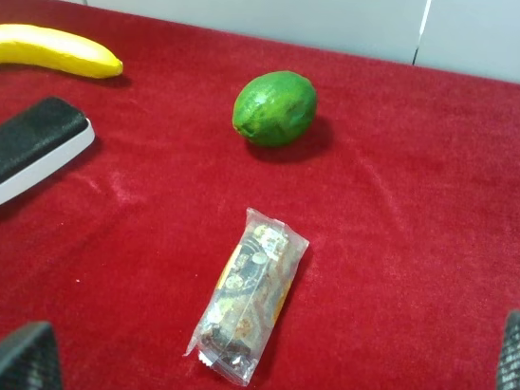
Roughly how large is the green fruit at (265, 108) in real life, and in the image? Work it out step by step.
True size: about 7.6 cm
Endpoints: (233, 108), (316, 108)
Size in the image = 316 - 233 = 83 px
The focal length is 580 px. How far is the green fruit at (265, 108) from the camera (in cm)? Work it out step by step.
Distance = focal length * true size / size in the image = 580 * 7.6 / 83 = 53.1 cm
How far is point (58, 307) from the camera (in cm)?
43.1
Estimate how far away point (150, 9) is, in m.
0.706
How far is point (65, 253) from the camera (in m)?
0.463
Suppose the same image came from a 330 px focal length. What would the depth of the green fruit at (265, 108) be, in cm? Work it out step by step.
Distance = focal length * true size / size in the image = 330 * 7.6 / 83 = 30.2 cm
